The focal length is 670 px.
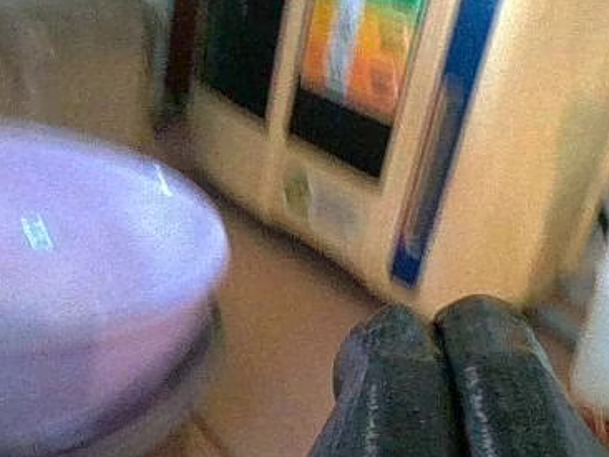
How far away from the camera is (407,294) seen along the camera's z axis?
0.934 ft

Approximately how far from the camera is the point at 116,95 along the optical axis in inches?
13.43

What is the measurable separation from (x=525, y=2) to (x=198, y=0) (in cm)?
21.2

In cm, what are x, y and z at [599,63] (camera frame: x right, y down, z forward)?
(12.5, -7.0, 27.3)

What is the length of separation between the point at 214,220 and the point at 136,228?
32 millimetres

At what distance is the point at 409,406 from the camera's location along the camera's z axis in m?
0.065

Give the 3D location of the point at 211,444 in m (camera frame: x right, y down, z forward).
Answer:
(-0.030, 0.071, 0.217)

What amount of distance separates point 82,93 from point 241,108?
7.7cm

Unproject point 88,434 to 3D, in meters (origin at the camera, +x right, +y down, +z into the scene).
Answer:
(-0.056, 0.054, 0.176)

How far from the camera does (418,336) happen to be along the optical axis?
0.260ft

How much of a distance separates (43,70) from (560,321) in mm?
279

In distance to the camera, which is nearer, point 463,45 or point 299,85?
point 463,45

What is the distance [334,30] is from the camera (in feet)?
0.994

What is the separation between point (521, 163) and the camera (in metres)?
0.266

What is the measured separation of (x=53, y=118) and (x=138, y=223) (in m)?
0.117

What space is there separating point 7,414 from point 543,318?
10.57 inches

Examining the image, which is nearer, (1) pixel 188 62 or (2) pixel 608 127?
(2) pixel 608 127

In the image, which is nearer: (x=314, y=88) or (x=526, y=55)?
(x=526, y=55)

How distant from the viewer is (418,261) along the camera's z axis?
0.914 ft

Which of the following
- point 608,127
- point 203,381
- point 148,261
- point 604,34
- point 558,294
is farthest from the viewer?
point 558,294

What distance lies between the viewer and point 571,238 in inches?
13.38

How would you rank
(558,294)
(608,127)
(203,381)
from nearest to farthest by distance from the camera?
(203,381), (608,127), (558,294)

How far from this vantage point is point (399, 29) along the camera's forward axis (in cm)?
27.5
